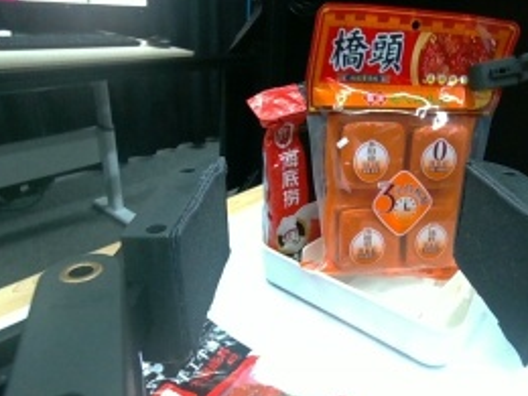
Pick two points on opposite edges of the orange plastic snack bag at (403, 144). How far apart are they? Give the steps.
Actual size ≈ 24.1 cm
Endpoints: (391, 272), (416, 10)
Apparent size = sqrt((416 - 391)^2 + (272 - 10)^2) = 263 px
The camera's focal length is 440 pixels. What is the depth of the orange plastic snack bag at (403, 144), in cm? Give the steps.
Distance = focal length * actual size / apparent size = 440 * 24.1 / 263 = 40.3 cm
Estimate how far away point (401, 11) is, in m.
0.382
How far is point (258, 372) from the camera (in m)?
0.364
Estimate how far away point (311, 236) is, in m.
0.464
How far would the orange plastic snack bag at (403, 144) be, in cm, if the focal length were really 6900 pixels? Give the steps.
Distance = focal length * actual size / apparent size = 6900 * 24.1 / 263 = 632.3 cm
